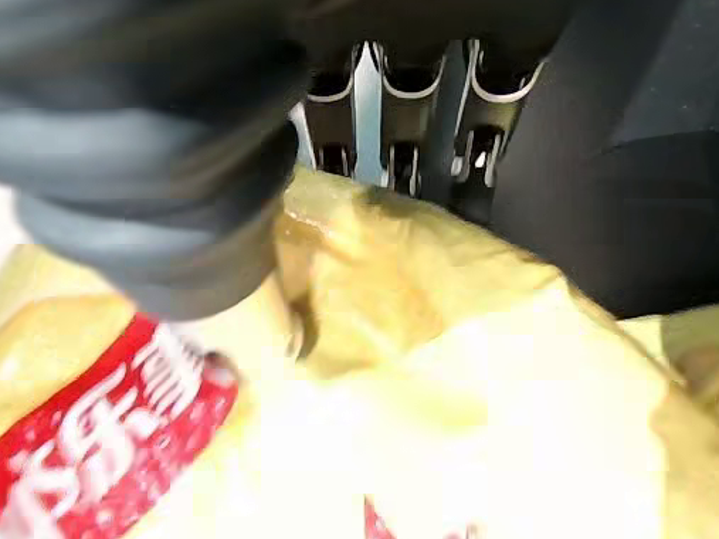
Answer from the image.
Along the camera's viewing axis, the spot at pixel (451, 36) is 0.09 m out.
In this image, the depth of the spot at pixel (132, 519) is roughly 0.08 m.
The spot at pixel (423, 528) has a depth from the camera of 0.07 m.
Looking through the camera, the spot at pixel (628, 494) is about 0.07 m away.
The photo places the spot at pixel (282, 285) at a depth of 0.08 m.
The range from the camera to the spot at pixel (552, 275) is 0.08 m.
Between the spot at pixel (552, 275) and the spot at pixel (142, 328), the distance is 0.08 m.
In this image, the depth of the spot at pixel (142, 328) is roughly 0.09 m.
